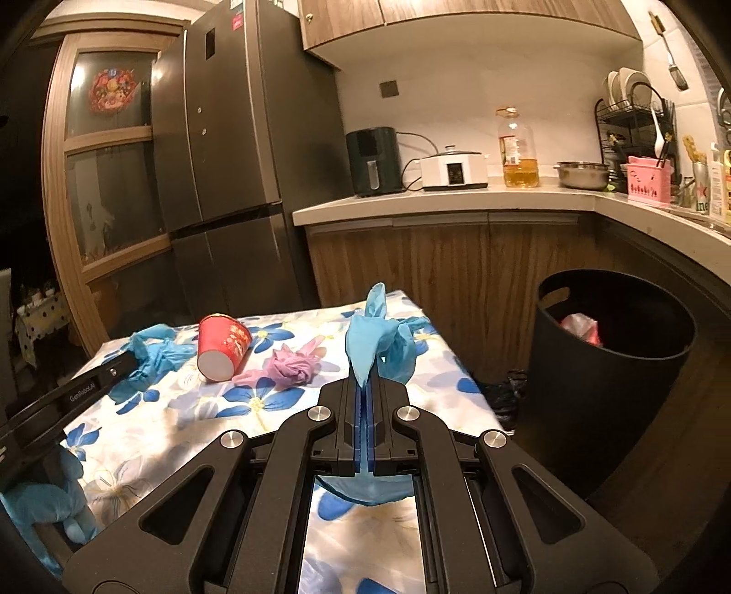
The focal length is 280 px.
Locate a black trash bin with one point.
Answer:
(608,361)

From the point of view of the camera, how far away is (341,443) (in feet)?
0.238

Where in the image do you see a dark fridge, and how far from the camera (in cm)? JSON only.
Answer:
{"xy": [238, 174], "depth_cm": 80.0}

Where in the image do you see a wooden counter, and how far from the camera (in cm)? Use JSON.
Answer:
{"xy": [457, 206], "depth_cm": 72.4}

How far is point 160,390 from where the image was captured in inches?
11.55

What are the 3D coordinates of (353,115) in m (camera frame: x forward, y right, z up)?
(1.225, -0.043, 0.896)

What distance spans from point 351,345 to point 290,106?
1.055 metres

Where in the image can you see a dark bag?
[507,393]

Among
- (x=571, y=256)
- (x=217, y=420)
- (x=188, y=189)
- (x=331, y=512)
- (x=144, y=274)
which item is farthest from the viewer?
(x=144, y=274)

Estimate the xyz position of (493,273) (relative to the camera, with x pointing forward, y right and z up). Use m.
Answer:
(0.771, 0.397, 0.052)

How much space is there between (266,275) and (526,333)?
35.61 inches

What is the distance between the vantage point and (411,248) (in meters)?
0.839

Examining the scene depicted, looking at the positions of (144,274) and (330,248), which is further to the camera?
(144,274)

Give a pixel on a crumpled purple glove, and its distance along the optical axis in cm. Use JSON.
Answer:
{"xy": [295, 368], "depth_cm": 28.6}

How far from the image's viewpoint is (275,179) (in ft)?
2.739

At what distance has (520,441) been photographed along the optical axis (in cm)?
29.3

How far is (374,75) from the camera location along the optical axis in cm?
109.5

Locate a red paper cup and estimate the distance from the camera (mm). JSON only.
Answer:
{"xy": [224, 345], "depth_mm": 306}

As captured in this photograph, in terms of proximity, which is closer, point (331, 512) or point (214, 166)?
point (331, 512)

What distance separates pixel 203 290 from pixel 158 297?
0.321 meters

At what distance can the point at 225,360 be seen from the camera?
30.0cm

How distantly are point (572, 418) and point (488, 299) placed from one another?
646 mm

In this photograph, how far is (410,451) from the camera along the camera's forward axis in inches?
2.75
